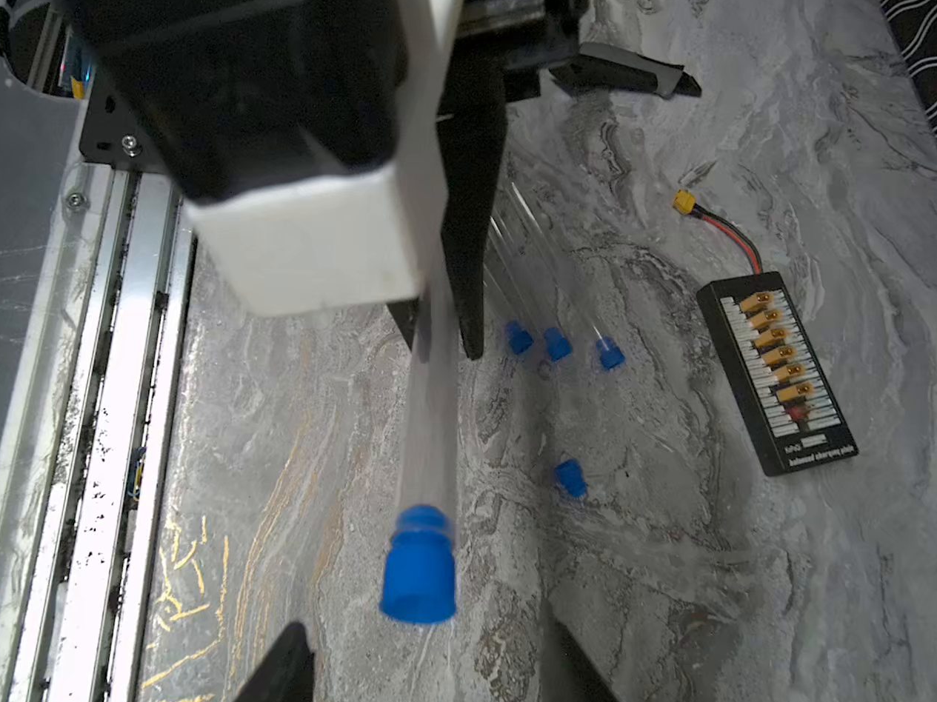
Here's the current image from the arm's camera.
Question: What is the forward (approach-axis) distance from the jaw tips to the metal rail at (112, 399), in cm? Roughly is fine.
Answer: 20 cm

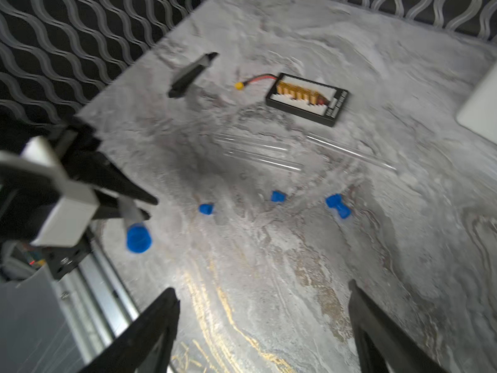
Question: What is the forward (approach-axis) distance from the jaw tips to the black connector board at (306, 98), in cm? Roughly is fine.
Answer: 35 cm

